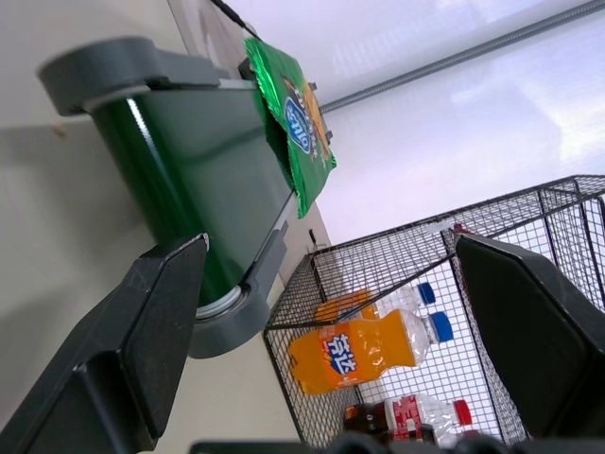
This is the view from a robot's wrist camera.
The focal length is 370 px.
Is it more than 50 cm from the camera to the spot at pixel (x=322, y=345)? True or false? false
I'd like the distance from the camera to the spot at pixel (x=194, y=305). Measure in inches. 3.8 in
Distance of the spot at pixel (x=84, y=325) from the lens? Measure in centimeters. 6.4 cm
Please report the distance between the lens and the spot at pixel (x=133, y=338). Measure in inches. 2.4 in
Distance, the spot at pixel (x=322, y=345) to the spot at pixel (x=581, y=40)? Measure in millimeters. 781 mm
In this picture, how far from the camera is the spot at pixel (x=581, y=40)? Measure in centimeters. 70.7 cm
